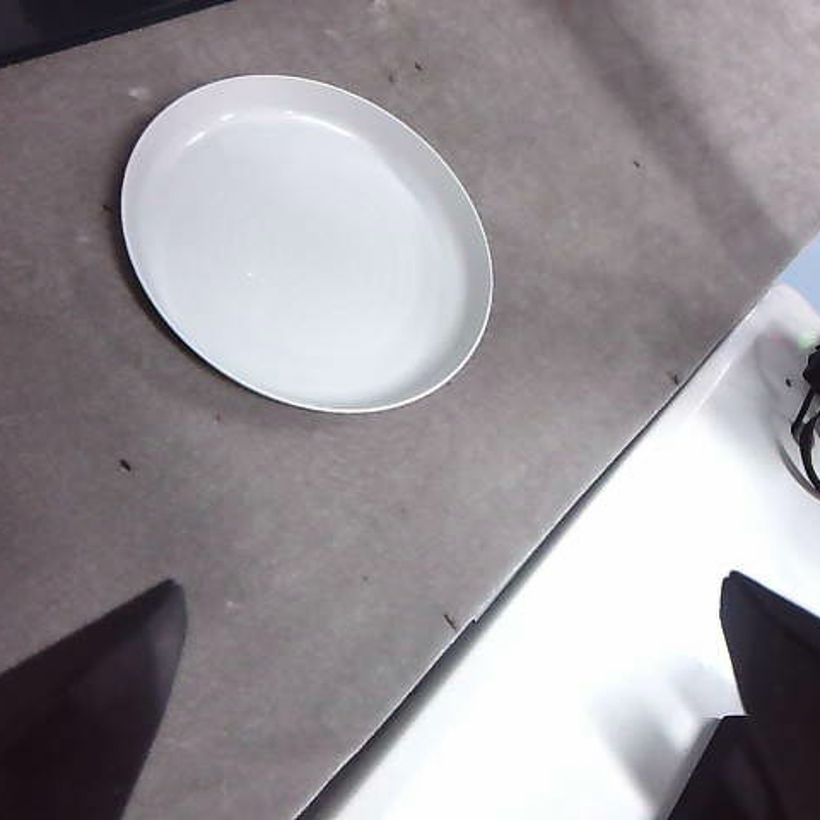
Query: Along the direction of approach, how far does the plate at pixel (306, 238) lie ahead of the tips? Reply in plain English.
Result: 296 mm ahead.
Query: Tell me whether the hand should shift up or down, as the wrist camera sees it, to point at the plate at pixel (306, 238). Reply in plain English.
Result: Up.
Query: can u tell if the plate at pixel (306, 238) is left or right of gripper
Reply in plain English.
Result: Left for the plate at pixel (306, 238).
